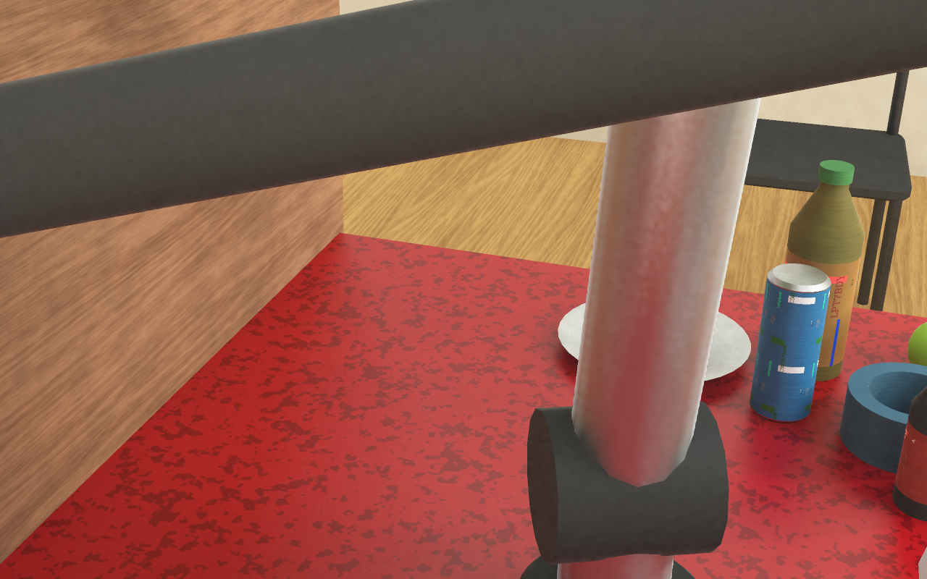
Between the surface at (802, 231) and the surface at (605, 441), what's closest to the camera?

The surface at (605, 441)

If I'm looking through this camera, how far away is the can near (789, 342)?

Around 108.7 centimetres

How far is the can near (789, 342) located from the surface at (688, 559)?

Around 23.5 centimetres

